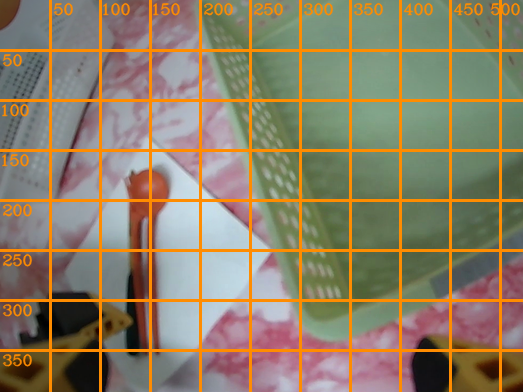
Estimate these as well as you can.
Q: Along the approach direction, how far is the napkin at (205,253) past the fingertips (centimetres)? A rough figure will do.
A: 18 cm
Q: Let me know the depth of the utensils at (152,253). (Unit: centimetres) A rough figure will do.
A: 32 cm
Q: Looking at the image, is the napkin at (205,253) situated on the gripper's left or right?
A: left
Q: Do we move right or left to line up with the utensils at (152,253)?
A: left
